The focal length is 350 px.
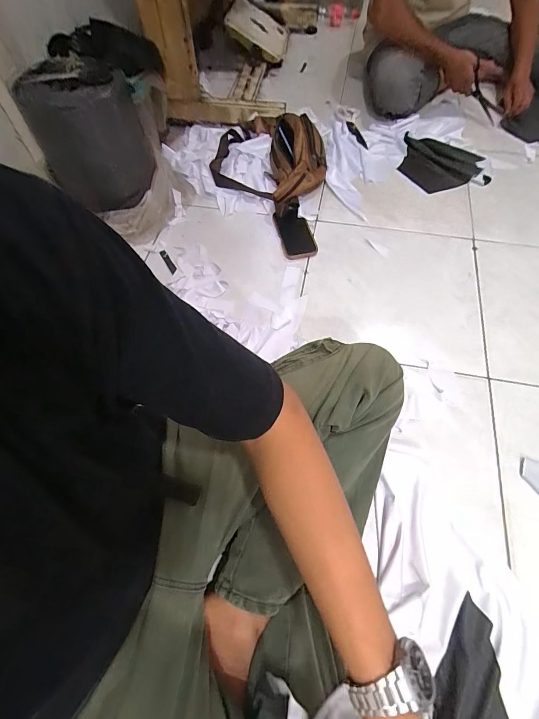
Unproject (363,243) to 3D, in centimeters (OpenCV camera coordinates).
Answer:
(24.0, -29.3, 89.1)

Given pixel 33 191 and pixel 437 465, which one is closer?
pixel 33 191

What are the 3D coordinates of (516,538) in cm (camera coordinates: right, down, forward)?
(39.2, 28.3, 55.7)

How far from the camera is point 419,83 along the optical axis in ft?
3.64

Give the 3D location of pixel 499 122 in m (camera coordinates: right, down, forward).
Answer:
(0.733, -0.754, 1.117)

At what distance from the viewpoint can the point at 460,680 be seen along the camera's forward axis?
0.46 metres

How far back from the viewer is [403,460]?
0.61 m

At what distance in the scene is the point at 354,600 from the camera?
28.4 centimetres

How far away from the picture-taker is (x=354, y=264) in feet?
2.78

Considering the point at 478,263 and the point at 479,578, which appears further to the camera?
the point at 478,263

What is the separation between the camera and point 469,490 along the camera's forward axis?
590mm

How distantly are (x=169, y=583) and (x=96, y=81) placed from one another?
100.7 cm

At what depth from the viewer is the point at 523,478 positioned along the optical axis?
1.977 ft

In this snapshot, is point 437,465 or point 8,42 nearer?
point 437,465

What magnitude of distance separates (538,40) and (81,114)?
1344mm

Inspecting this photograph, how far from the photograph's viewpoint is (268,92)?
1354 mm

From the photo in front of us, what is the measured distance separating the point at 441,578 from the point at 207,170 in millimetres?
1112

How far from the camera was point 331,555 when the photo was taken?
0.30m

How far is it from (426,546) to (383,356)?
31.0 cm

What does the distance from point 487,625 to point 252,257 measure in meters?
0.83

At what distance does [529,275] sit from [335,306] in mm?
468

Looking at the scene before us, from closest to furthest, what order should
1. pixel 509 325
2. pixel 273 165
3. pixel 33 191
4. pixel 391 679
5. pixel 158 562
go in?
pixel 33 191, pixel 391 679, pixel 158 562, pixel 509 325, pixel 273 165

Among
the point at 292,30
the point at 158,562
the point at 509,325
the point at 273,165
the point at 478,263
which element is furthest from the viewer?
the point at 292,30
